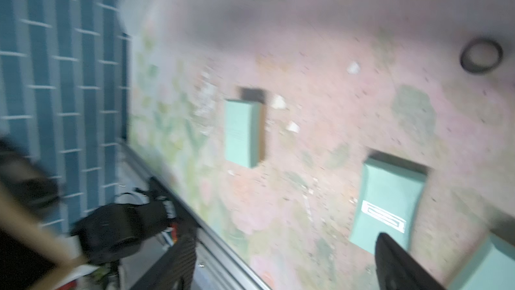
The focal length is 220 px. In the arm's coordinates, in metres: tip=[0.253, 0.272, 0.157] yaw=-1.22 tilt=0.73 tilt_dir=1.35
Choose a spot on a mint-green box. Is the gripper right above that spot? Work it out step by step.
Mint-green box: pixel (390, 190)
Spot straight below the gripper: (368, 165)
Gap right in the image ≈ 0.019 m
Gap up in the image ≈ -0.018 m
Image right, in the arm's axes = (cos(yaw), sin(yaw)) = (cos(-1.22), sin(-1.22)) = (0.344, -0.939)
Image up, in the arm's axes = (-sin(yaw), cos(yaw)) = (0.939, 0.344)
Move = gap right · image right + gap up · image up = 0.019 · (0.344, -0.939) + (-0.018) · (0.939, 0.344) = (-0.010, -0.024) m
New position = tip + move = (0.253, 0.272) + (-0.010, -0.024) = (0.243, 0.248) m
Length of the move = √((-0.010)² + (-0.024)²) = 0.026 m
Lined up (within 0.02 m)? 0.026 ≥ 0.02, so no
